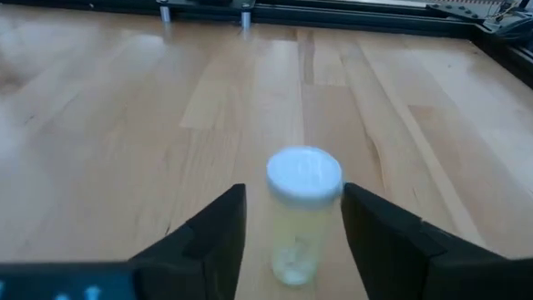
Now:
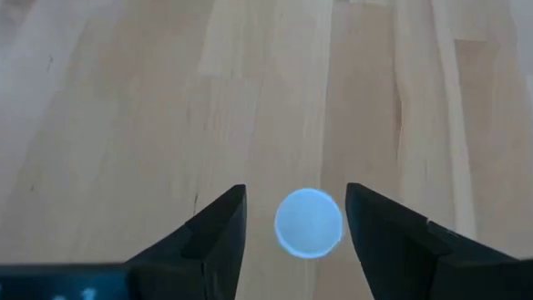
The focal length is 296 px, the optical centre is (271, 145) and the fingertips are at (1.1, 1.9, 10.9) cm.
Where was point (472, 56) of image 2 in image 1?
[425, 115]
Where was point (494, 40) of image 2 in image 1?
[439, 106]
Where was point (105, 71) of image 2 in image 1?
[85, 125]
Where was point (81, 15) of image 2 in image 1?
[73, 88]
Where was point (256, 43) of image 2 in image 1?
[236, 107]
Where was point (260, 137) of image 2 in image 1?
[241, 173]
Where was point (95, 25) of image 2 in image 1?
[84, 96]
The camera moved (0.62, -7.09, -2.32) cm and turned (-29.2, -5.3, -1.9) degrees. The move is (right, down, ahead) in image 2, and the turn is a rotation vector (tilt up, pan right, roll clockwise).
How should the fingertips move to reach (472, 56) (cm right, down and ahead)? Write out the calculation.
In image 1: (425, 115)
Lens distortion: small
Corrected for the turn = (425, 115) rotated by (29.2, 5.3, 1.9) degrees = (505, -63)
Shift in y = -63 - 56 = -119 px
Pixels from centre = -63 - 145 = -208 px
Depth = (focal length * move down - pixels from centre * move ahead) / shift = (296 * (-7.09) - (-208) * (-2.32)) / (-119) = (-2098.64 - 482.56) / (-119) = -2581.2 / (-119) = 21.7 cm
Right of the camera ~ 15.0 cm
Down from the camera ~ -6.7 cm
Offset = (right, down, depth) - fingertips = (15.0, -6.7, 21.7) - (1.1, 1.9, 10.9) = (13.9, -8.6, 10.8) cm
Between the fingers? no
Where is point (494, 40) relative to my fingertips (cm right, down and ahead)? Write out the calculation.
In image 1: (439, 106)
Lens distortion: small
Corrected for the turn = (439, 106) rotated by (29.2, 5.3, 1.9) degrees = (529, -77)
Shift in y = -77 - 40 = -117 px
Pixels from centre = -77 - 145 = -222 px
Depth = (focal length * move down - pixels from centre * move ahead) / shift = (296 * (-7.09) - (-222) * (-2.32)) / (-117) = (-2098.64 - 515.04) / (-117) = -2613.68 / (-117) = 22.3 cm
Right of the camera ~ 17.1 cm
Down from the camera ~ -8.1 cm
Offset = (right, down, depth) - fingertips = (17.1, -8.1, 22.3) - (1.1, 1.9, 10.9) = (16.0, -10.0, 11.4) cm
Between the fingers? no
